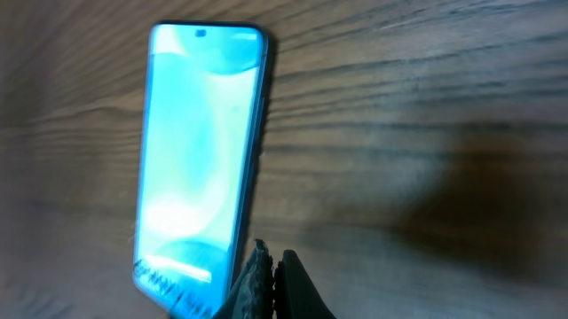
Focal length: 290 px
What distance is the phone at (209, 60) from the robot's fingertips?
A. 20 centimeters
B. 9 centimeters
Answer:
B
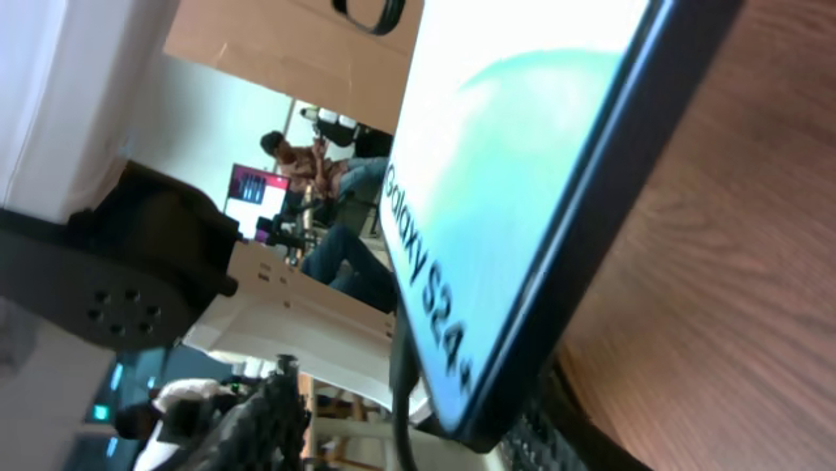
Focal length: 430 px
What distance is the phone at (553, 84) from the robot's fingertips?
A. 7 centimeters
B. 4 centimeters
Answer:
A
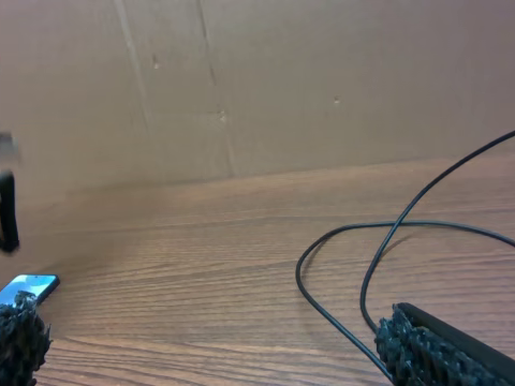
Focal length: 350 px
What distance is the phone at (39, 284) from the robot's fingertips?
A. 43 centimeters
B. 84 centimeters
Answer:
A
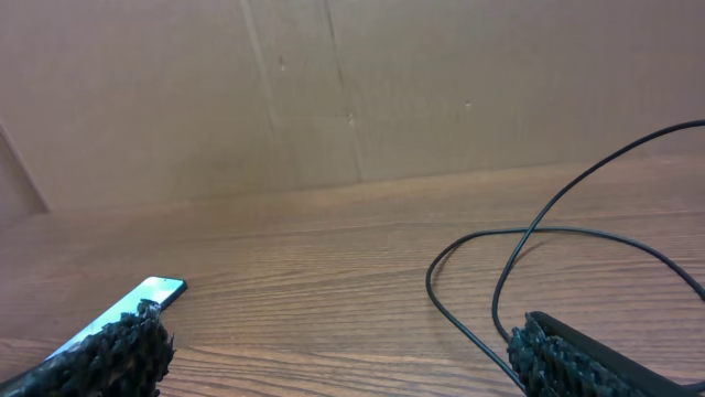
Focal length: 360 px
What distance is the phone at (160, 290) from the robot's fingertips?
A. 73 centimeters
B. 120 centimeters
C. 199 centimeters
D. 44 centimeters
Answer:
D
